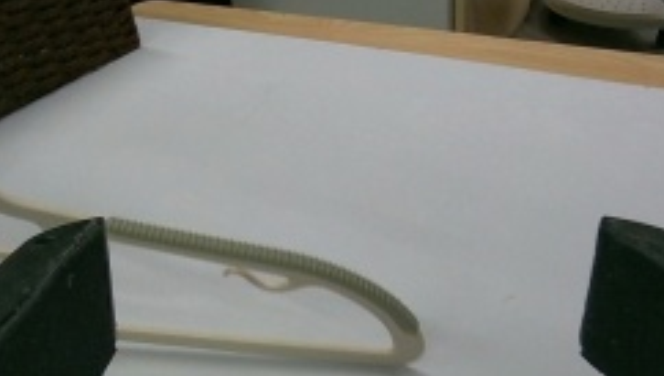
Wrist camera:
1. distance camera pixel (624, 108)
38.9cm
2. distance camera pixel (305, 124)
41.8cm
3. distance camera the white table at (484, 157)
36.2cm
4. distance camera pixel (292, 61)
51.0cm
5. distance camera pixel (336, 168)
36.9cm
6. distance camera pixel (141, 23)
63.6cm
